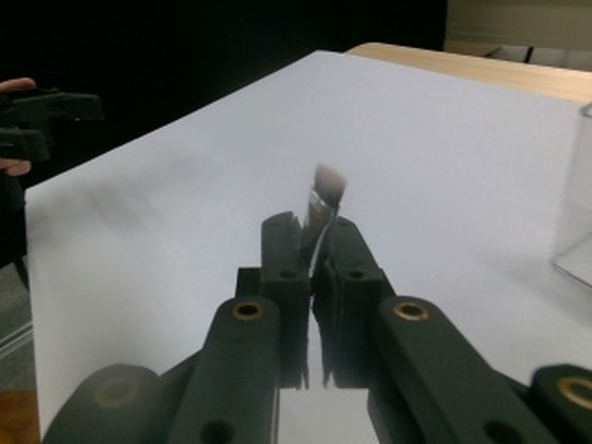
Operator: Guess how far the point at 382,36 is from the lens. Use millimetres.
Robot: 1147mm
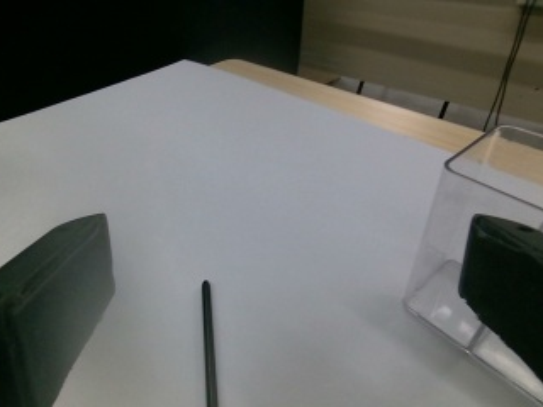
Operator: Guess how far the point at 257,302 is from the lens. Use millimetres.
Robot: 230mm
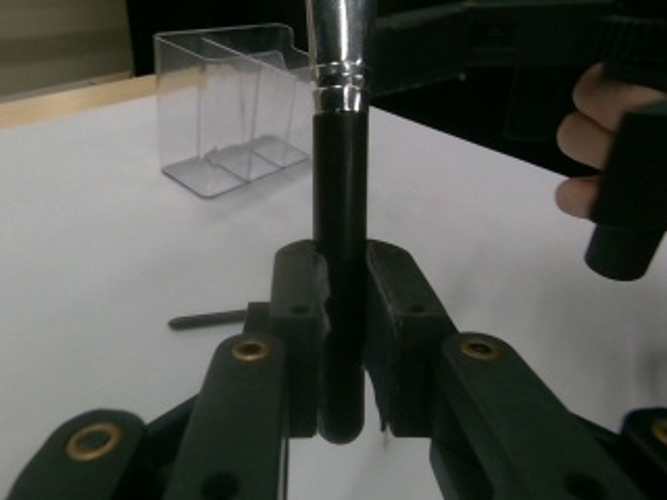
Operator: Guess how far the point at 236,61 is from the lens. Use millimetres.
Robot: 279mm
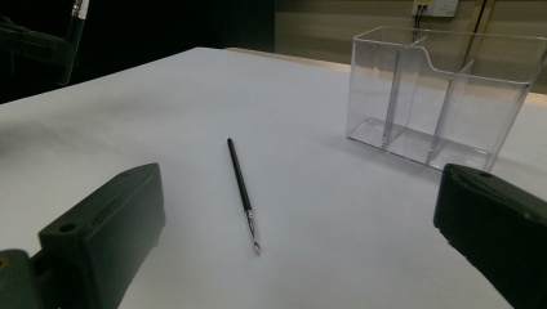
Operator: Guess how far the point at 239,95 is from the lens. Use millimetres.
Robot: 407mm
